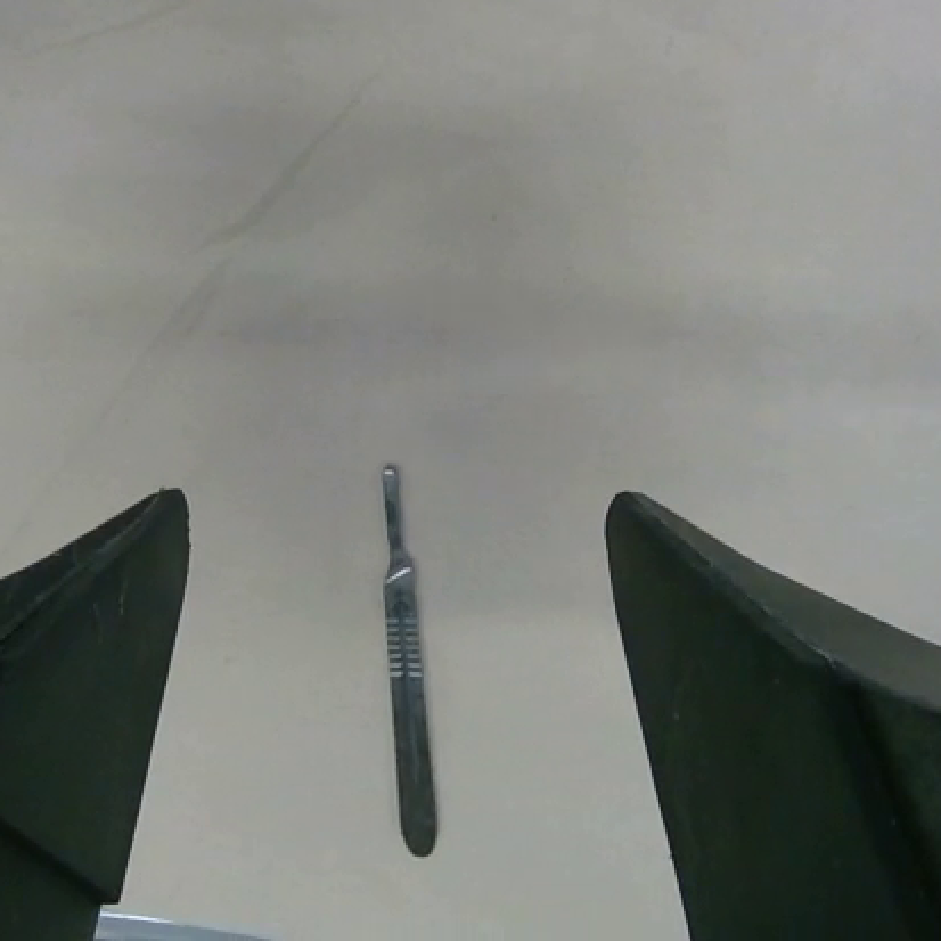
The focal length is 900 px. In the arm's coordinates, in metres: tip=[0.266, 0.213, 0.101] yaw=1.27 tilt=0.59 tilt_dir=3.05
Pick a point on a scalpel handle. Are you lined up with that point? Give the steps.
Scalpel handle: at (406, 691)
Where the gripper would land: (446, 379)
Offset right in the picture ≈ -0.010 m
Offset up in the picture ≈ -0.098 m
Picture right, in the arm's axes = (cos(yaw), sin(yaw)) = (cos(1.27), sin(1.27)) = (0.296, 0.955)
Picture up, in the arm's axes = (-sin(yaw), cos(yaw)) = (-0.955, 0.296)
Move = offset right × picture right + offset up × picture up = -0.010 × (0.296, 0.955) + (-0.098) × (-0.955, 0.296) = (0.091, -0.039) m
Target = tip + move = (0.266, 0.213) + (0.091, -0.039) = (0.357, 0.174) m
Distance to move = √(0.091² + (-0.039)²) = 0.099 m
Lined up (within 0.02 m)? 0.099 ≥ 0.02, so no
